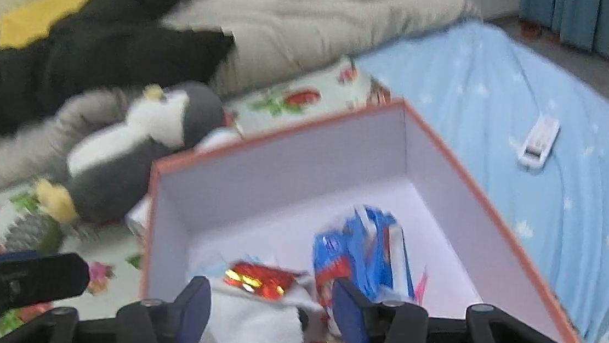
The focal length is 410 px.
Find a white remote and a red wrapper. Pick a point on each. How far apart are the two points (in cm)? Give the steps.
White remote: at (536, 147), depth ~ 49.4 cm
Red wrapper: at (265, 281), depth ~ 35.7 cm
Offset across the image ~ 41.3 cm
Depth offset = 49.4 - 35.7 = 13.7 cm
Total distance = sqrt(offset across the image**2 + depth offset**2) = sqrt(41.3**2 + 13.7**2) = 43.5 cm
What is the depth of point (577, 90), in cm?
59.3
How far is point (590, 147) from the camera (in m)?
0.477
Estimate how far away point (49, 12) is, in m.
1.536
